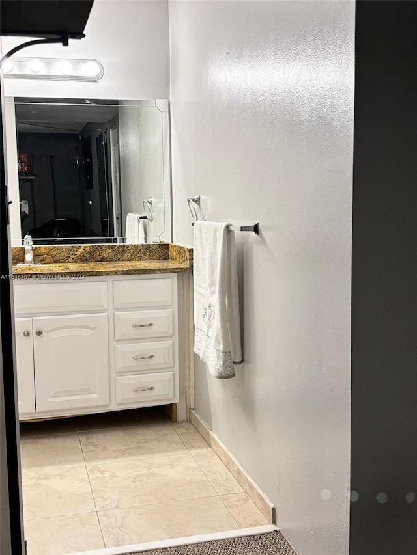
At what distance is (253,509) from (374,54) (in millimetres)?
1592

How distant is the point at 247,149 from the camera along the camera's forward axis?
2.16 m

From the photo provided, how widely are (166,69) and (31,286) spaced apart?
1.45 metres

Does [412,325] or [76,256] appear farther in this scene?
[76,256]

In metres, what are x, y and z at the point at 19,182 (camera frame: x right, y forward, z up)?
(-1.01, 3.27, 0.51)

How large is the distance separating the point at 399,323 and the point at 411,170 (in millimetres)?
372

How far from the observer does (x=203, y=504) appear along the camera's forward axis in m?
2.28

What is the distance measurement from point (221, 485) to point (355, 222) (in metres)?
1.41

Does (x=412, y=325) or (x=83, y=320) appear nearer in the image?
(x=412, y=325)

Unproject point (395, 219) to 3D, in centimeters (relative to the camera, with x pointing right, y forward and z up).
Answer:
(45, 146, 14)

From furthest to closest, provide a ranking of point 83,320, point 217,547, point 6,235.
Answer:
point 83,320 → point 217,547 → point 6,235

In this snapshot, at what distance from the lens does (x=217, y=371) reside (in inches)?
89.8

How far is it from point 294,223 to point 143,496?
4.14 feet

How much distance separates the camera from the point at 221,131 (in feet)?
8.16

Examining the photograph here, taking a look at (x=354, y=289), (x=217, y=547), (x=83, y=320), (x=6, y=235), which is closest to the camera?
(x=6, y=235)

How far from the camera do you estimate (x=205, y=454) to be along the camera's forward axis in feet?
9.06

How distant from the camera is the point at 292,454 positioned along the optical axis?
1876mm

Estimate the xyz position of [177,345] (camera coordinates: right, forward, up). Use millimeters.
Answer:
(-158, 3119, -347)

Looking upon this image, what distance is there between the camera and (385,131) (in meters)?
1.43

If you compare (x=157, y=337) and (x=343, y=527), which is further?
(x=157, y=337)

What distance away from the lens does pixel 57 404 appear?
2.97m

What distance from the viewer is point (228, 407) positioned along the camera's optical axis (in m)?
2.55

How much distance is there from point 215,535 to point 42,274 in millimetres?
1441
